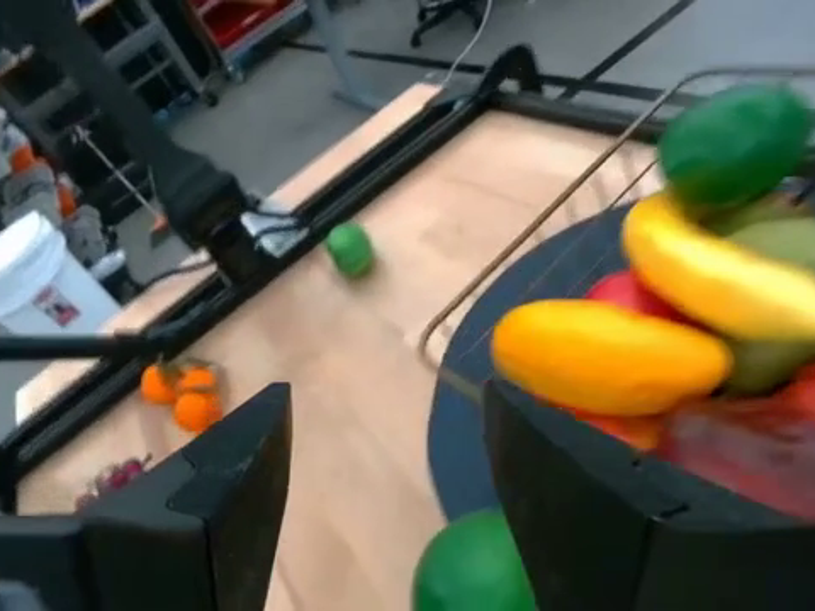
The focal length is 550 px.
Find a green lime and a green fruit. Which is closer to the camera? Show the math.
Green lime: at (348, 245), depth: about 55.9 cm
Green fruit: at (736, 141), depth: about 29.8 cm
Compare the depths: 29.8 < 55.9
Closer: green fruit
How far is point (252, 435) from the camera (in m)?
0.080
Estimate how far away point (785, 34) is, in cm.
179.7
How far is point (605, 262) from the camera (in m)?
0.446
